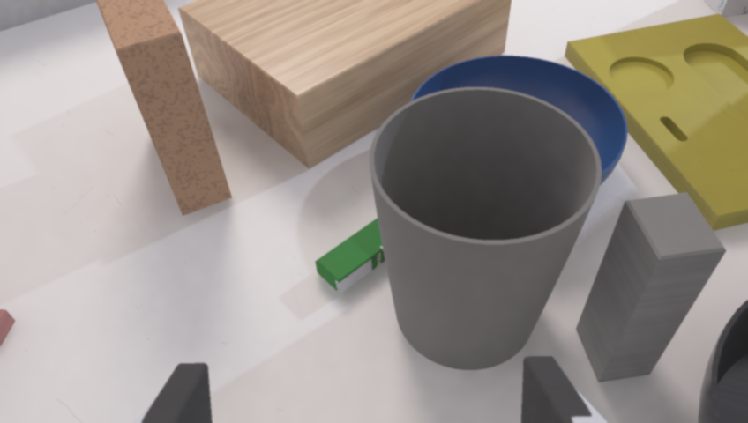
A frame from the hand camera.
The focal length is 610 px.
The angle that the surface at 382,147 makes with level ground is 87 deg.
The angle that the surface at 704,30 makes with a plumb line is 90 deg.
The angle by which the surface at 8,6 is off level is 90 deg.
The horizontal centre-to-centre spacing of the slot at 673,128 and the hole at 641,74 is 4.9 centimetres.
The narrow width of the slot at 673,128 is 0.6 centimetres.
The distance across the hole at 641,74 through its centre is 3.6 centimetres.
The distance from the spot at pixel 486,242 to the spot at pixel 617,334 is 7.6 centimetres.
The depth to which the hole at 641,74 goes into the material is 0.3 centimetres.
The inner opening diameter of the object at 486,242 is 7.2 centimetres.
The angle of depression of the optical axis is 48 deg.
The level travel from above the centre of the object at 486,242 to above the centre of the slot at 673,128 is 15.7 centimetres.
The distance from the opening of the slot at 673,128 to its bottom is 0.7 centimetres.
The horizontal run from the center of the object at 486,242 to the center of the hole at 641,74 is 19.0 centimetres.
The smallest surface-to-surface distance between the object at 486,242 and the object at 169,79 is 9.5 centimetres.
